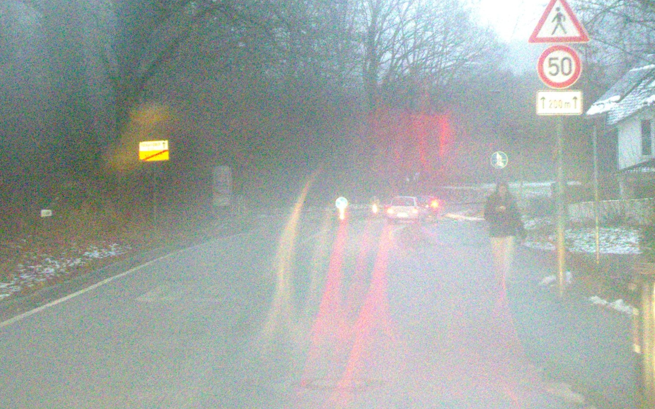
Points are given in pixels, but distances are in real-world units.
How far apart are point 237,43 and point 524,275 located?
916 inches

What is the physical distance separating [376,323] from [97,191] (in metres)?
24.0

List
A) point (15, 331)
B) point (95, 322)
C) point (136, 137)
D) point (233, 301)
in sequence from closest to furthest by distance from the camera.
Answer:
point (15, 331), point (95, 322), point (136, 137), point (233, 301)

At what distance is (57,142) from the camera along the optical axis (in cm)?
4446

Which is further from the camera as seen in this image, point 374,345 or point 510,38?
point 510,38

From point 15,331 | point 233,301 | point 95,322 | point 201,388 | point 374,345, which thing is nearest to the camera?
point 201,388

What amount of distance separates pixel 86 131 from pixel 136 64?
2337 mm

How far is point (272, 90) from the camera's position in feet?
147

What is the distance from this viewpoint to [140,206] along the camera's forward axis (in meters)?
44.7

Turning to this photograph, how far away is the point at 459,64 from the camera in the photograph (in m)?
20.1

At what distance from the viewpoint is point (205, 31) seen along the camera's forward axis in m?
36.7

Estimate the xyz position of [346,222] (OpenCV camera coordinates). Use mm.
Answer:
(999, 918, 78963)

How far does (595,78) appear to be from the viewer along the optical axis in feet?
65.3

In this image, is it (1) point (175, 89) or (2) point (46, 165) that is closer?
(2) point (46, 165)

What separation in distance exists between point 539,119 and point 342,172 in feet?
194

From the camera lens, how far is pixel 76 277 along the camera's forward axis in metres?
25.8

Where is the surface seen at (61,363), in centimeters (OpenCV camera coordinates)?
(-248, 147, 1412)

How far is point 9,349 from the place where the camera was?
1550 centimetres

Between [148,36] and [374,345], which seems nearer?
[374,345]

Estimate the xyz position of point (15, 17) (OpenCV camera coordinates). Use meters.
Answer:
(-6.09, -3.62, 29.59)

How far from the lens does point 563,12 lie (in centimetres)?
1998

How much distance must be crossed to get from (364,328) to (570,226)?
31802mm

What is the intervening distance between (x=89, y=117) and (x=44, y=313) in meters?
22.5
